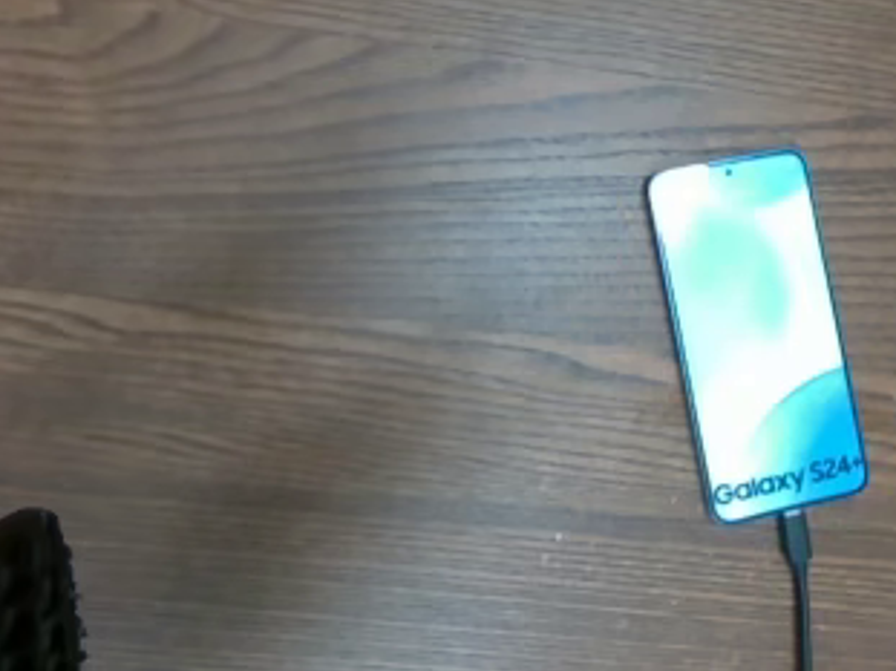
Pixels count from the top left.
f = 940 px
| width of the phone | 0.074 meters |
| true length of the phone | 0.157 meters |
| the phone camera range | 0.415 meters |
